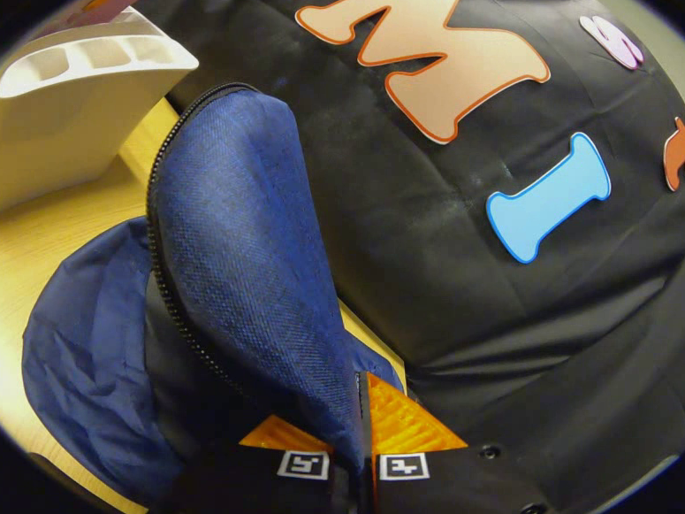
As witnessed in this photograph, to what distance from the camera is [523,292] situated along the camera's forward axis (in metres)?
0.51

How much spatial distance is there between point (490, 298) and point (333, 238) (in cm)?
35.1

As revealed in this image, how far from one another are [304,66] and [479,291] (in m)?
0.58

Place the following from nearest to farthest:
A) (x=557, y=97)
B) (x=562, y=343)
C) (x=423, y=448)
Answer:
(x=423, y=448)
(x=557, y=97)
(x=562, y=343)

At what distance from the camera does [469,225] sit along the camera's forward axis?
1.524 ft

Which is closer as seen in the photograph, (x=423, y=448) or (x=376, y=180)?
(x=423, y=448)

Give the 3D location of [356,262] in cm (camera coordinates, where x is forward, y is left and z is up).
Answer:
(52.6, -2.6, -1.1)

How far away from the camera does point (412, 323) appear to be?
577 millimetres

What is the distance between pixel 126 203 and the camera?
0.27m

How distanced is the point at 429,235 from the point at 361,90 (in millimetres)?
307

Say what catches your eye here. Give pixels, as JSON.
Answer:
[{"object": "wooden table", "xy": [29, 256]}, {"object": "schoolbag", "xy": [91, 371]}]

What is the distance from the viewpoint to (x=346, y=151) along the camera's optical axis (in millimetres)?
440

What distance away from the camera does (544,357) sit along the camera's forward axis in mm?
606

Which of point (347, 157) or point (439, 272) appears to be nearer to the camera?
point (347, 157)

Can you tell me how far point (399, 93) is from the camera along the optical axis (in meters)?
0.38

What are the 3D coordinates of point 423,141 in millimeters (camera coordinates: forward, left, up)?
(413, -130, 212)

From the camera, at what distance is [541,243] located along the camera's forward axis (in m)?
0.46

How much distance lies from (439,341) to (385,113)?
1.782ft
